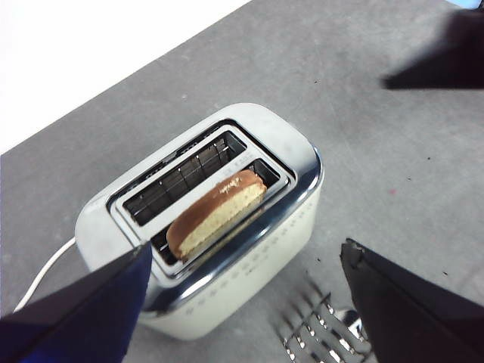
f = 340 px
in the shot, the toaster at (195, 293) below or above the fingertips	below
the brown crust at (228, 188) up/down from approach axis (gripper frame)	36 mm down
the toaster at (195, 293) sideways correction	46 mm to the left
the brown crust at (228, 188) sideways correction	17 mm to the left
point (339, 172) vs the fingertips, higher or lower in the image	higher
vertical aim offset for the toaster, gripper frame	128 mm down
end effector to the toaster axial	136 mm
